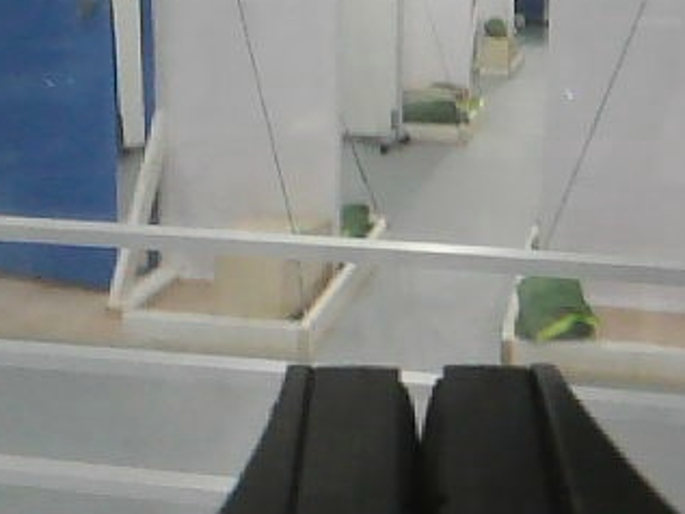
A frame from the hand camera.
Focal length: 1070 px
Measure the point at (303,296) to the point at (649,426), straight line.
1) 175 millimetres 2) 97 millimetres
1
Please tell me the depth of the point at (649,426) as seen from the camera.
1) 229 millimetres 2) 105 millimetres 3) 504 millimetres 4) 48 millimetres
3
dist the point at (571,42) to the point at (601,258)?
1) 212 millimetres 2) 442 millimetres 3) 102 millimetres
3
Give me the range from the camera to the point at (571,42).
1) 480 millimetres 2) 263 millimetres
1
Does the camera see the point at (489,497) from a shorter distance than the point at (601,258)?
1) No 2) Yes
2
camera distance: the point at (312,381) less than the point at (303,296)?
1) No 2) Yes
2
